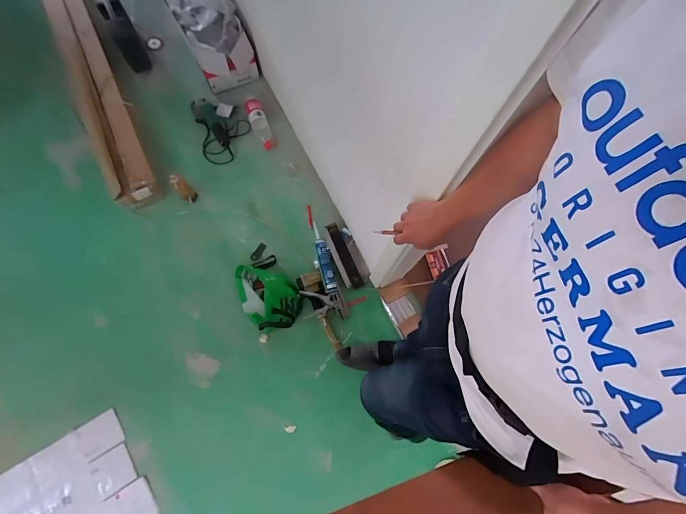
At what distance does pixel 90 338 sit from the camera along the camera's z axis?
1481 mm

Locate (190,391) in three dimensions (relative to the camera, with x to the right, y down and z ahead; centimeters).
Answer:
(-63.5, 55.9, 136.0)

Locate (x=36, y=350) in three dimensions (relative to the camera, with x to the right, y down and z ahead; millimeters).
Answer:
(-1320, 404, 1407)

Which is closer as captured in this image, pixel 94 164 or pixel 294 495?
pixel 294 495

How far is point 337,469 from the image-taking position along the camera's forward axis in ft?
4.190

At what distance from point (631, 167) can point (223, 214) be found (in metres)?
1.572

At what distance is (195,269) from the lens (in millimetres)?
1563

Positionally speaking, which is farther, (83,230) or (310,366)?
(83,230)

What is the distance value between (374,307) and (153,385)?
102.7 centimetres

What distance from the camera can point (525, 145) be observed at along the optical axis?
43.2cm

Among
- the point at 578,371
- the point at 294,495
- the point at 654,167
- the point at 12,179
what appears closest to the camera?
the point at 654,167

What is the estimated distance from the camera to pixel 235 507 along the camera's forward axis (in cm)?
121.3

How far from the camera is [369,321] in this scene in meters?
1.456

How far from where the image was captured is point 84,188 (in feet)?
5.119

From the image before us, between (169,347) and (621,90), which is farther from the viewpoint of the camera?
(169,347)

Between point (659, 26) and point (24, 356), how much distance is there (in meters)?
2.025

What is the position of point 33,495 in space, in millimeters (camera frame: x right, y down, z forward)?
(-1136, 875, 1198)

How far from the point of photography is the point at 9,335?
1.393m

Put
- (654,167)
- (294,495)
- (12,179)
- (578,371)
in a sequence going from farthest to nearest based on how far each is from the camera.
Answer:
(12,179) > (294,495) > (578,371) > (654,167)

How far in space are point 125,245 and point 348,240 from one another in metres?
1.072

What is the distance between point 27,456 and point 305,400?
1.097 m

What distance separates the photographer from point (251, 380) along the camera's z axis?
4.406 ft

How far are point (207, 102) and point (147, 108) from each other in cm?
31.0
